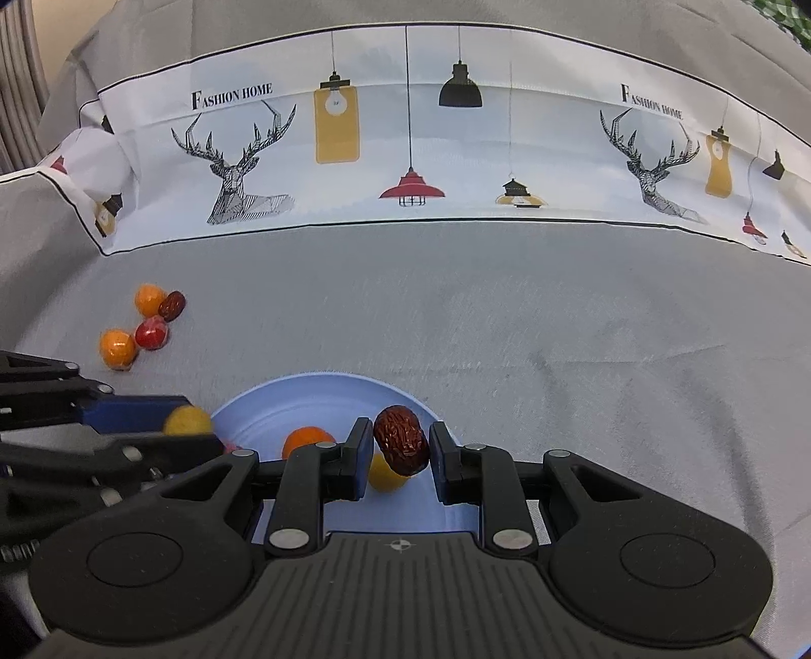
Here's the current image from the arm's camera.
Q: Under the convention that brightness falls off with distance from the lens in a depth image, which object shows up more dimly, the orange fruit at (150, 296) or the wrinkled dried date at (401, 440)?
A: the orange fruit
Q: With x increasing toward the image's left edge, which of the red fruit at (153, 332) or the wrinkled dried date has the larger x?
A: the red fruit
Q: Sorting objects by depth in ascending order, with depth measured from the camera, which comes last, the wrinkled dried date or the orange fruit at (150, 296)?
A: the orange fruit
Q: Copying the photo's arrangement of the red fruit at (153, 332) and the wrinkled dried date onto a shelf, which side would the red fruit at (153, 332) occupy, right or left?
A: left
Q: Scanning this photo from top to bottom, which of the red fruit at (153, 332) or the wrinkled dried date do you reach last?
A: the wrinkled dried date
